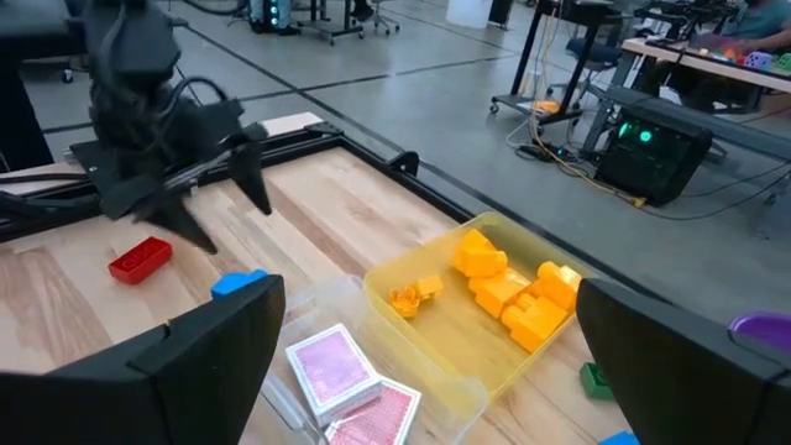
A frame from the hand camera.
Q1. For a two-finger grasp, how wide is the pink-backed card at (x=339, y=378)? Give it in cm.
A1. About 6.4 centimetres.

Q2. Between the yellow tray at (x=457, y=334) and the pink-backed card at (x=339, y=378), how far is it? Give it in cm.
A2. About 17.0 centimetres.

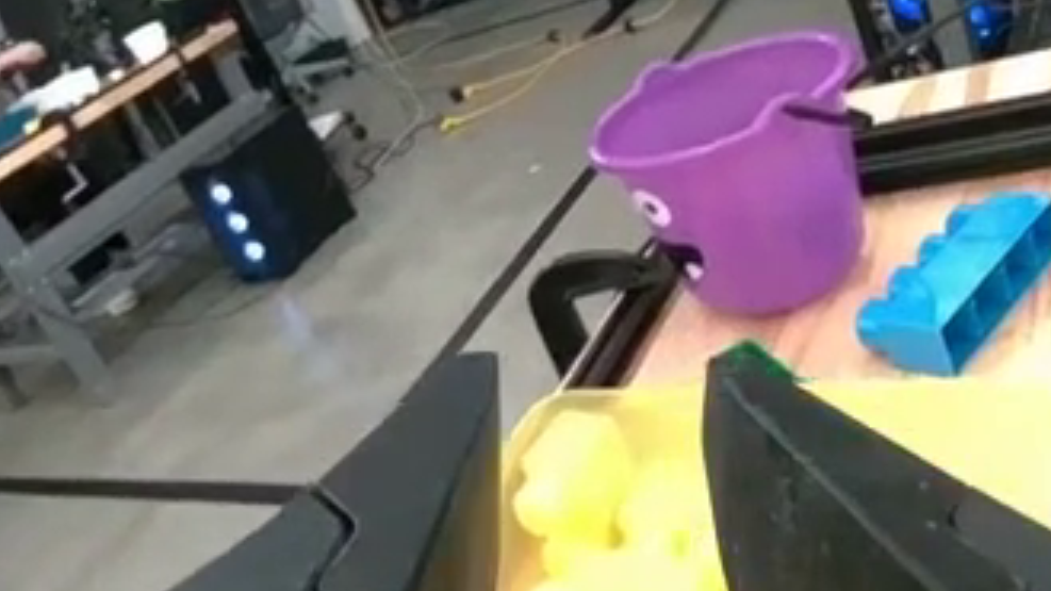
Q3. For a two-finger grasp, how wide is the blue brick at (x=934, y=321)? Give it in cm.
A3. About 6.0 centimetres.

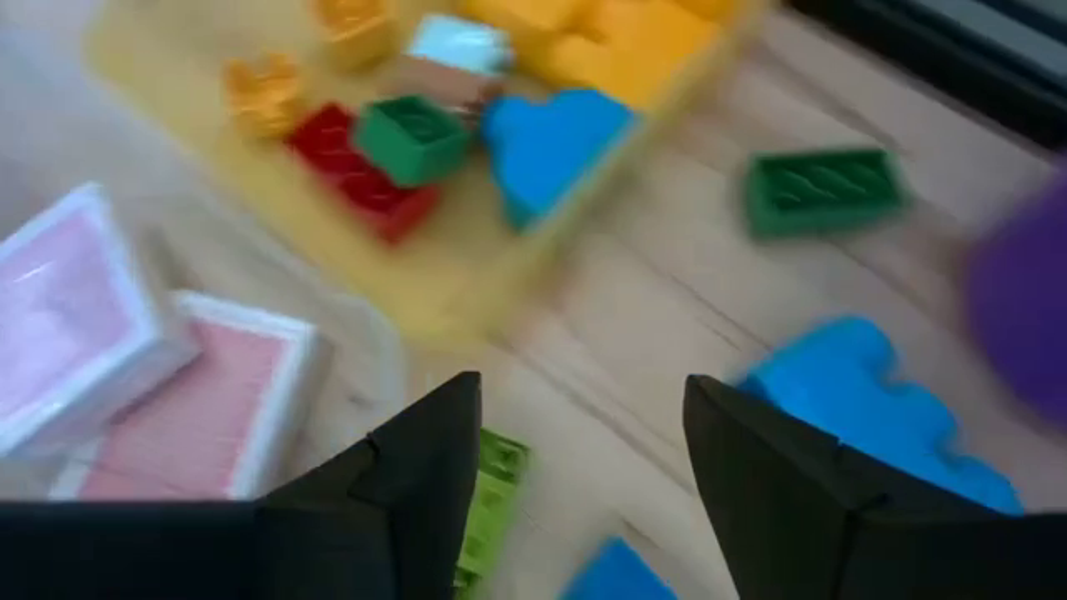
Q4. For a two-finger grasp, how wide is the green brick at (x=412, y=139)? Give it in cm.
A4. About 4.1 centimetres.

